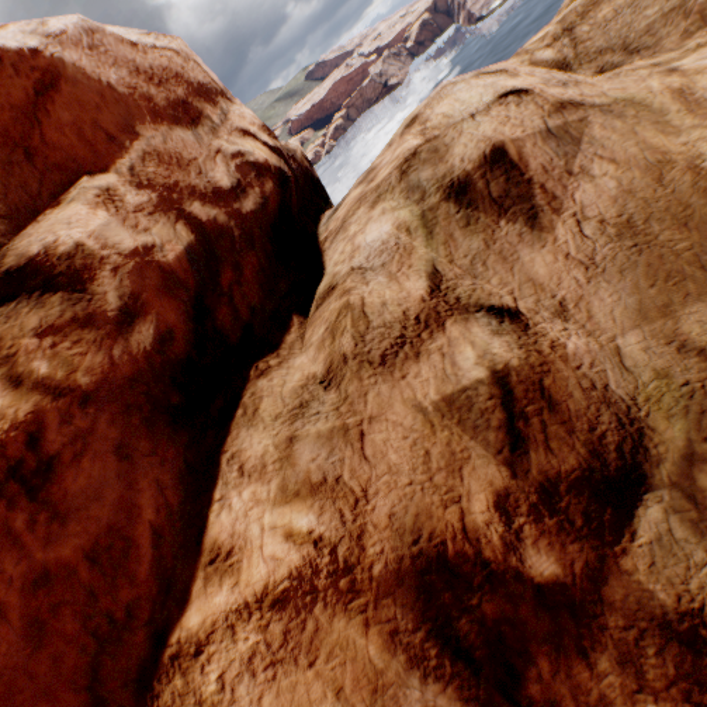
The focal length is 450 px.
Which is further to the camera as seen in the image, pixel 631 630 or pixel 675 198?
pixel 675 198

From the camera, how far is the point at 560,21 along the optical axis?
6.56 meters

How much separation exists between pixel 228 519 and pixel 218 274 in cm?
196

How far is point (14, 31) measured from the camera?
148 inches

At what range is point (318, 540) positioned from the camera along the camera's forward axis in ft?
9.12

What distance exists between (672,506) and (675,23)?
5.25 meters

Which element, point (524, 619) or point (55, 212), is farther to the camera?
point (55, 212)

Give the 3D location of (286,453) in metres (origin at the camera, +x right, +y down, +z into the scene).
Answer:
(-0.47, 0.67, 3.06)

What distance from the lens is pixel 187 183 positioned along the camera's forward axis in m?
3.90

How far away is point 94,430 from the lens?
2.59 m

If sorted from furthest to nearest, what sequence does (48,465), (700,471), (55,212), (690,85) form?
(690,85) → (55,212) → (700,471) → (48,465)

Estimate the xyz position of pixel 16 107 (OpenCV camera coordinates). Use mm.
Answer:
(-2755, -2010, 3399)

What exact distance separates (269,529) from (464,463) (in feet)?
4.35

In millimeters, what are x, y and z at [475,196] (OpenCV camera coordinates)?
(1103, -1443, 4121)

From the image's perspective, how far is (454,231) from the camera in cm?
412

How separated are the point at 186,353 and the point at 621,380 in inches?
121

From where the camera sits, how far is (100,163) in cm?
360

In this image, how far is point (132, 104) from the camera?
396 cm

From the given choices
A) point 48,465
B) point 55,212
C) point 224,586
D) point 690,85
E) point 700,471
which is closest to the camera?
point 48,465

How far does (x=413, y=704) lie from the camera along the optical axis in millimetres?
2534

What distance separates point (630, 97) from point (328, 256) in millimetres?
3079

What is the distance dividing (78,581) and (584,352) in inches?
138

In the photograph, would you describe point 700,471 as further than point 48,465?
Yes
